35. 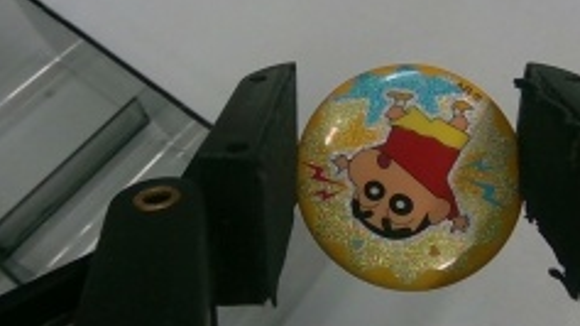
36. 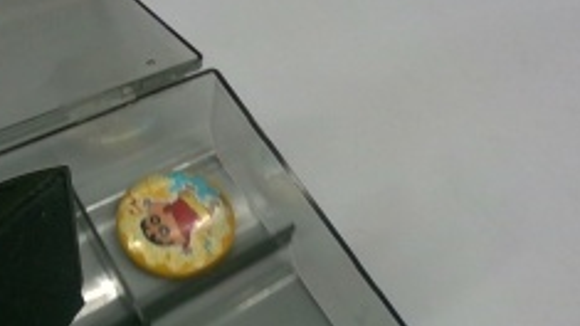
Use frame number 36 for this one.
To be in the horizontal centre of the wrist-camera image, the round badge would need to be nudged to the right.
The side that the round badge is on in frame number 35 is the right.
